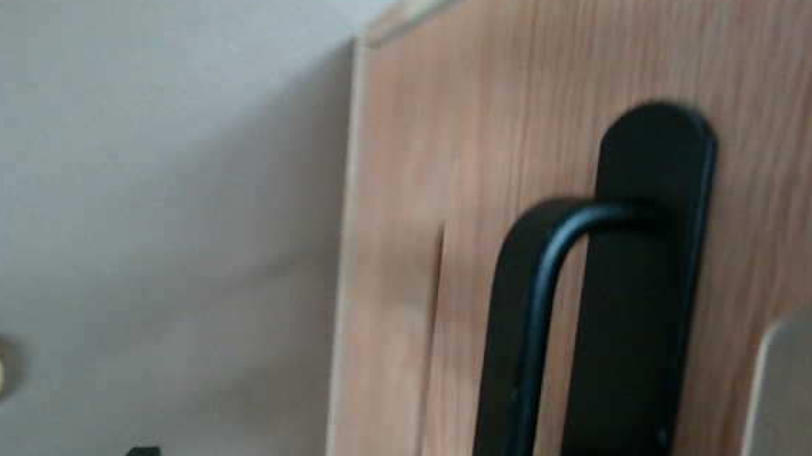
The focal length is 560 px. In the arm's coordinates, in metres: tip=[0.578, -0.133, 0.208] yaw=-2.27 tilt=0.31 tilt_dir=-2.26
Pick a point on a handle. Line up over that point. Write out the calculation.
Handle: pixel (528, 371)
Going straight down, the gripper lands at: (244, 285)
Gap right in the image ≈ 0.029 m
Gap up in the image ≈ 0.035 m (measured parallel to the ground, though from here the point appears below the landing spot)
Image right, in the arm's axes = (cos(yaw), sin(yaw)) = (cos(-2.27), sin(-2.27)) = (-0.644, -0.765)
Image up, in the arm's axes = (-sin(yaw), cos(yaw)) = (0.765, -0.644)
Move = gap right × image right + gap up × image up = 0.029 × (-0.644, -0.765) + 0.035 × (0.765, -0.644) = (0.008, -0.045) m
Target = tip + move = (0.578, -0.133) + (0.008, -0.045) = (0.586, -0.178) m
Distance to move = √(0.008² + (-0.045)²) = 0.046 m
Lined up to begin with (within 0.02 m)? 0.046 ≥ 0.02, so no
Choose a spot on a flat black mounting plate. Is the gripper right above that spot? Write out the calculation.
Flat black mounting plate: pixel (651, 285)
Going straight down, the gripper lands at: (244, 285)
Gap right in the image ≈ 0.068 m
Gap up in the image ≈ 0.048 m
Image right, in the arm's axes = (cos(yaw), sin(yaw)) = (cos(-2.27), sin(-2.27)) = (-0.644, -0.765)
Image up, in the arm's axes = (-sin(yaw), cos(yaw)) = (0.765, -0.644)
Move = gap right × image right + gap up × image up = 0.068 × (-0.644, -0.765) + 0.048 × (0.765, -0.644) = (-0.007, -0.083) m
Target = tip + move = (0.578, -0.133) + (-0.007, -0.083) = (0.571, -0.216) m
Distance to move = √((-0.007)² + (-0.083)²) = 0.083 m
Lined up (within 0.02 m)? 0.083 ≥ 0.02, so no
